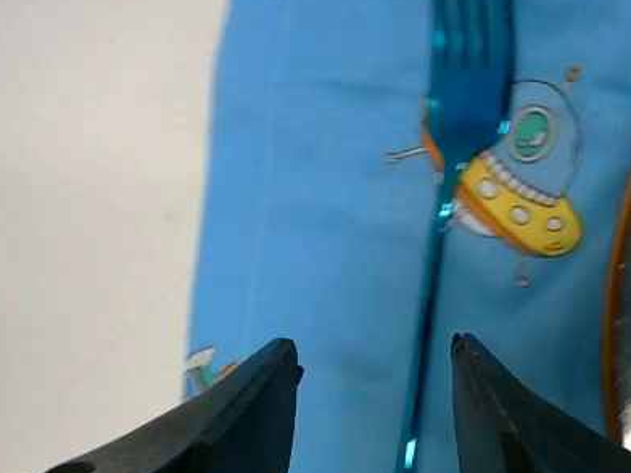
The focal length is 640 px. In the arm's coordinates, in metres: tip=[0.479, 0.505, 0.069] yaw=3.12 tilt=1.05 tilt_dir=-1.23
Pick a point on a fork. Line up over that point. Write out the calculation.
Fork: pixel (474, 13)
Where the gripper would land: (422, 344)
Gap right in the image ≈ 0.021 m
Gap up in the image ≈ 0.081 m
Image right, in the arm's axes = (cos(yaw), sin(yaw)) = (cos(3.12), sin(3.12)) = (-1.000, 0.022)
Image up, in the arm's axes = (-sin(yaw), cos(yaw)) = (-0.022, -1.000)
Move = gap right × image right + gap up × image up = 0.021 × (-1.000, 0.022) + 0.081 × (-0.022, -1.000) = (-0.023, -0.081) m
Goal = tip + move = (0.479, 0.505) + (-0.023, -0.081) = (0.456, 0.424) m
Distance to move = √((-0.023)² + (-0.081)²) = 0.084 m
Lined up before the move (within 0.02 m)? 0.084 ≥ 0.02, so no
